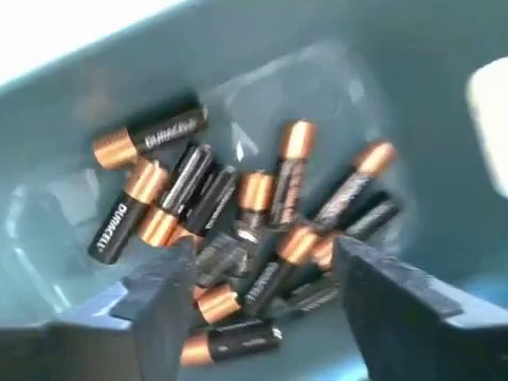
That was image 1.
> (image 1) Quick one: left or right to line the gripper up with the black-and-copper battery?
Left
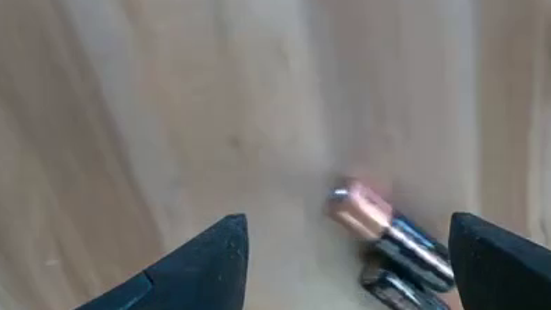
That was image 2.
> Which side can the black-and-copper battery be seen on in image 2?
Right
